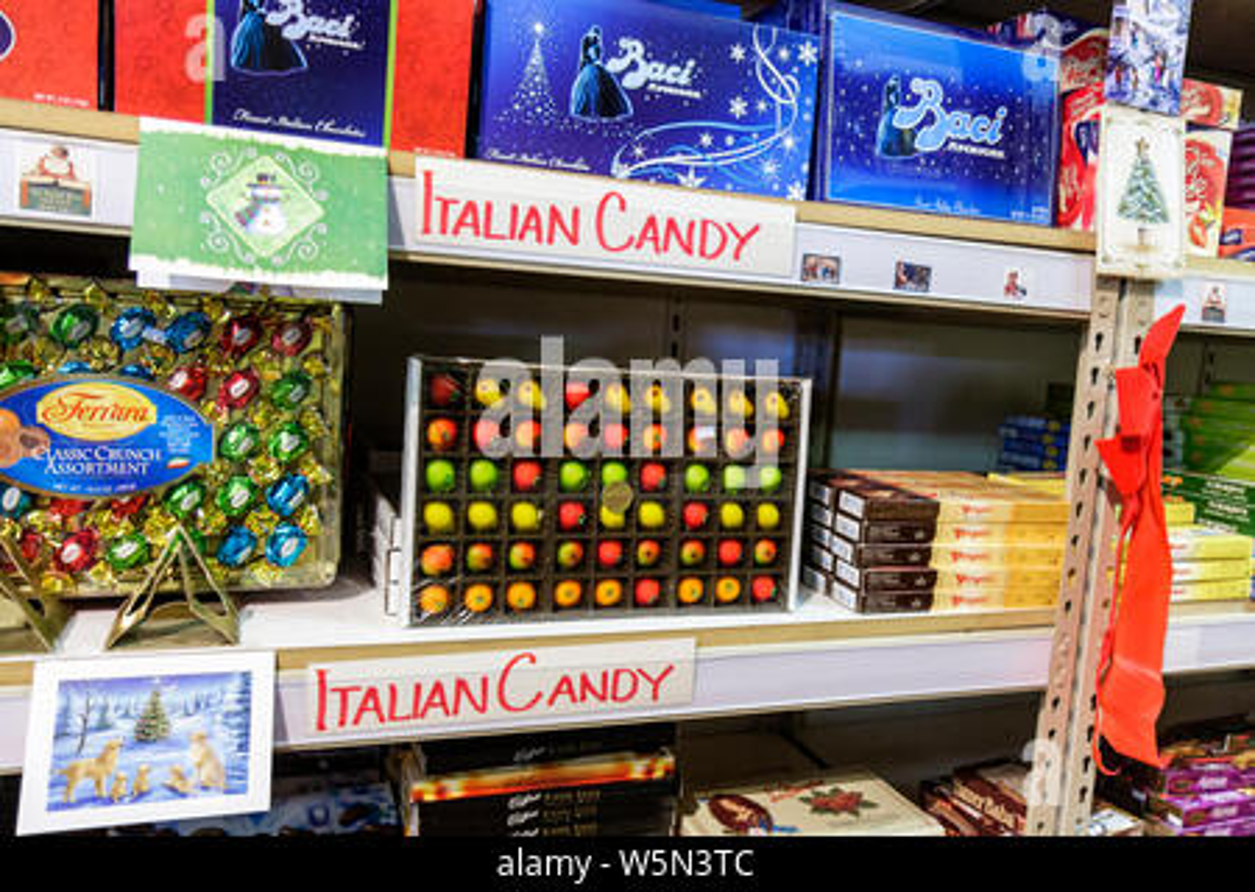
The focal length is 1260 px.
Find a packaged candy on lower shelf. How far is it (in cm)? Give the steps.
Position in the image: (542, 784)
Opposite edges: (397, 790), (676, 781)
Size in the image = √((676 - 397)² + (790 - 781)²) = 279 px
Physical size ≈ 21.9 cm
Depth = focal length × physical size / size in the image = 1260 × 21.9 / 279 = 98.9 cm
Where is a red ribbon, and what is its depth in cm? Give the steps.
Position in the image: (1139, 558)
Opposite edges: (1128, 754), (1161, 319)
Size in the image = √((1161 - 1128)² + (754 - 319)²) = 436 px
Physical size ≈ 35.6 cm
Depth = focal length × physical size / size in the image = 1260 × 35.6 / 436 = 102.9 cm
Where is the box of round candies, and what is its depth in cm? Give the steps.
Position in the image: (598, 491)
Opposite edges: (402, 497), (801, 483)
Size in the image = √((801 - 402)² + (497 - 483)²) = 399 px
Physical size ≈ 30.0 cm
Depth = focal length × physical size / size in the image = 1260 × 30.0 / 399 = 94.7 cm
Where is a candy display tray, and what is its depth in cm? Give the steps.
Position in the image: (595, 503)
Opposite edges: (377, 536), (796, 503)
Size in the image = √((796 - 377)² + (536 - 503)²) = 420 px
Physical size ≈ 31.2 cm
Depth = focal length × physical size / size in the image = 1260 × 31.2 / 420 = 93.6 cm
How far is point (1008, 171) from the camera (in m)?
1.040
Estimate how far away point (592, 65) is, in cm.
91.8
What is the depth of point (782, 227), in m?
0.927
